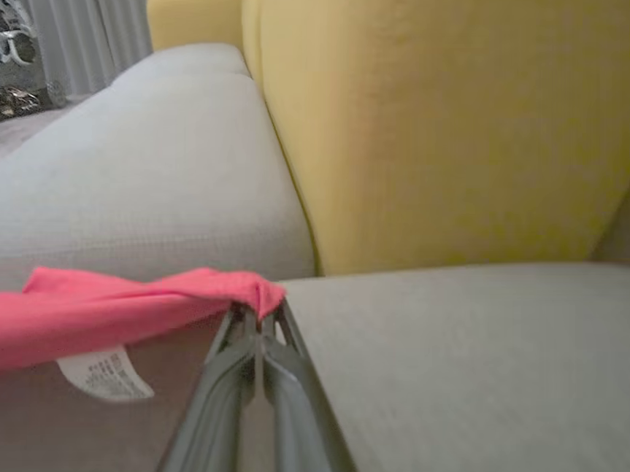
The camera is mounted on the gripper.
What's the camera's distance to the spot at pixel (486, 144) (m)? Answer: That's 0.355 metres.
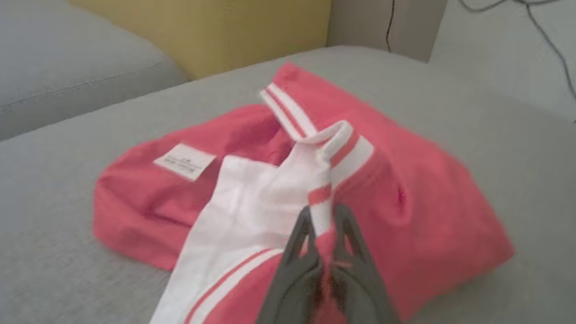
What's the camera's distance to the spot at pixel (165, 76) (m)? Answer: That's 0.587 metres.
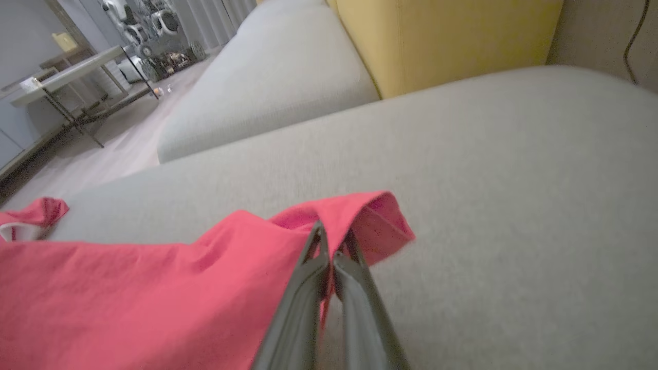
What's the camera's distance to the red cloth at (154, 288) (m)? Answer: That's 0.172 metres.
